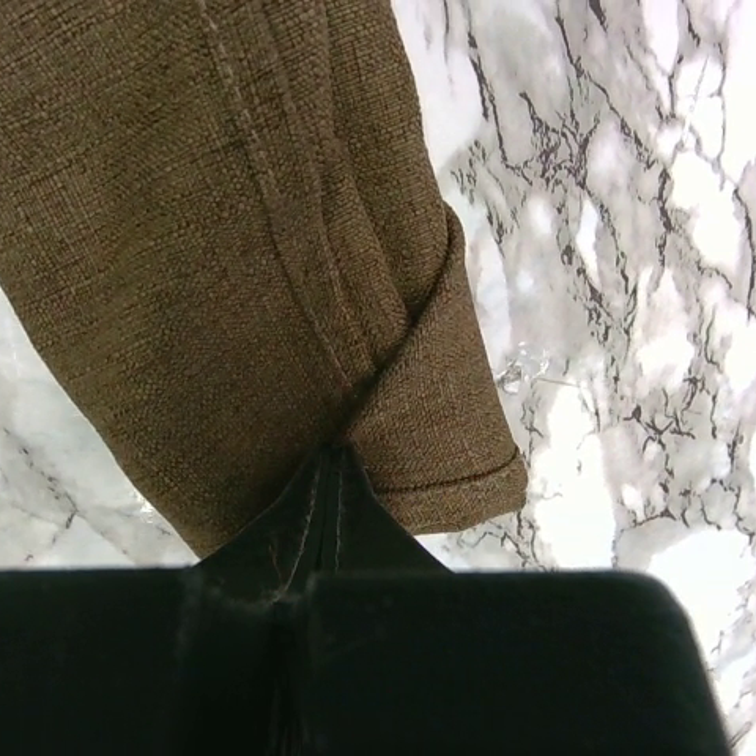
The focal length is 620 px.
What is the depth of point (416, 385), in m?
0.134
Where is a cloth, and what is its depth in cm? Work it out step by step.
Position in the image: (191, 188)
Endpoints: (11, 303), (436, 191)
Size in pixels = √((436 - 11)² + (303 - 191)²) = 440 px
Real size ≈ 8.7 cm
Depth = focal length · real size / size in pixels = 620 · 8.7 / 440 = 12.3 cm
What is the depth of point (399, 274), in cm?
12.9
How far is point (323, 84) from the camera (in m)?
0.109
